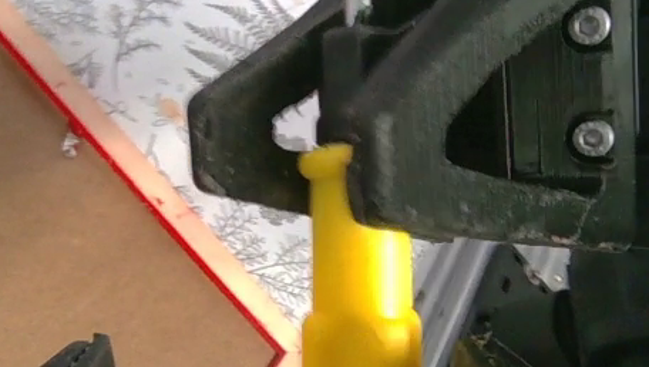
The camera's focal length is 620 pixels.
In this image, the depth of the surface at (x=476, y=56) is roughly 9.3 cm.
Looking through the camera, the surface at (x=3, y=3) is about 29.0 cm away.
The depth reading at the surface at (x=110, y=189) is 29.7 cm.
